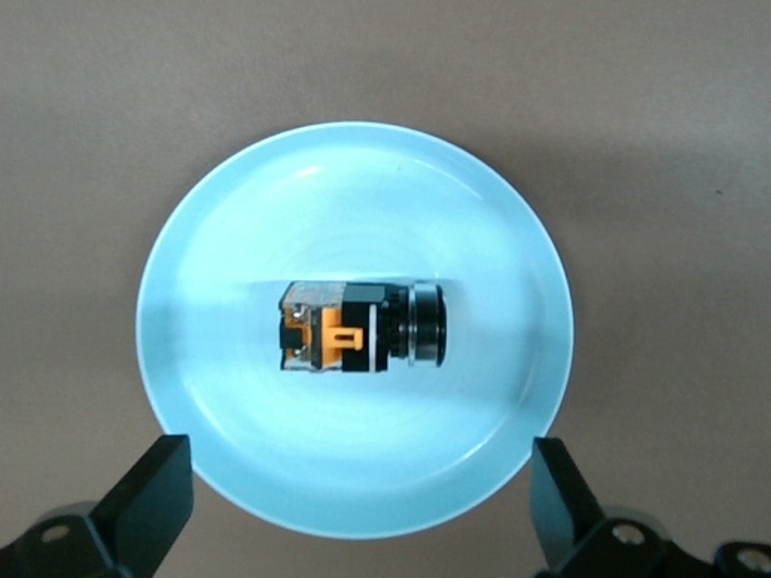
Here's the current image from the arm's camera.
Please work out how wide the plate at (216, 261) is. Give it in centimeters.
19 cm

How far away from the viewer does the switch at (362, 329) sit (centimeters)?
23 cm

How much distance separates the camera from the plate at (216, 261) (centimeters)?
25 cm

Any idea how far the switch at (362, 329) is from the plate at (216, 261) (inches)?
3 in

